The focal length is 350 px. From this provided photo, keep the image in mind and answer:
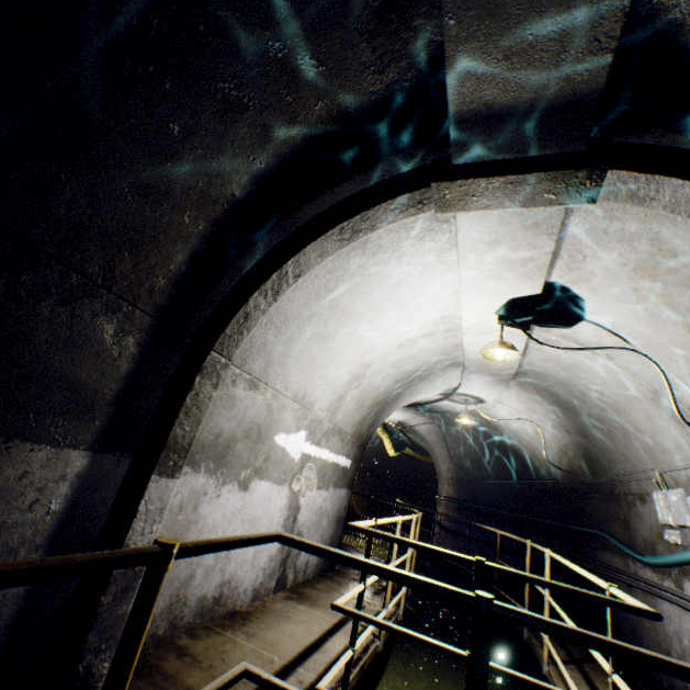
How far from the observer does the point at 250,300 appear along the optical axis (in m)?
2.71

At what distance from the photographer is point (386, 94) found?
2.19 metres

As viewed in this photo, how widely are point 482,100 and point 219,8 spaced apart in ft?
4.83

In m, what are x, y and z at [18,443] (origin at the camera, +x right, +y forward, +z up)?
(-1.70, 1.81, -0.51)

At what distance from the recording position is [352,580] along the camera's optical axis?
18.9 ft

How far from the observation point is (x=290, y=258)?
2.72 metres

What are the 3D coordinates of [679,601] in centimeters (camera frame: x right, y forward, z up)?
(381, 400, -292)

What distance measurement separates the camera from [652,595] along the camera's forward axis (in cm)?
470

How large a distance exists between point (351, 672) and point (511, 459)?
722 centimetres

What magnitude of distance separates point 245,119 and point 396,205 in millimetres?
1195

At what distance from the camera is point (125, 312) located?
220 cm

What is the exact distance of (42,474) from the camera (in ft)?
6.33

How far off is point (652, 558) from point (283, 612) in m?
4.66

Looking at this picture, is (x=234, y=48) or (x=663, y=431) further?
(x=663, y=431)

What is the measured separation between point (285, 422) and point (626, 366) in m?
4.00

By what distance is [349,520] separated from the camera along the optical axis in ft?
56.9

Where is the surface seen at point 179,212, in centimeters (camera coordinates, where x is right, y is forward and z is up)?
(-104, 220, 83)

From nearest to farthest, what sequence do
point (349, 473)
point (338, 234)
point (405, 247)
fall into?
point (338, 234) → point (405, 247) → point (349, 473)

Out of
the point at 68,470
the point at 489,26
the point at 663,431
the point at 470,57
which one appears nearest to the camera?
the point at 489,26

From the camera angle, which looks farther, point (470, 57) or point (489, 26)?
point (470, 57)

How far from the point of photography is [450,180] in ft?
8.15

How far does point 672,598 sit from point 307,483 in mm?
4580
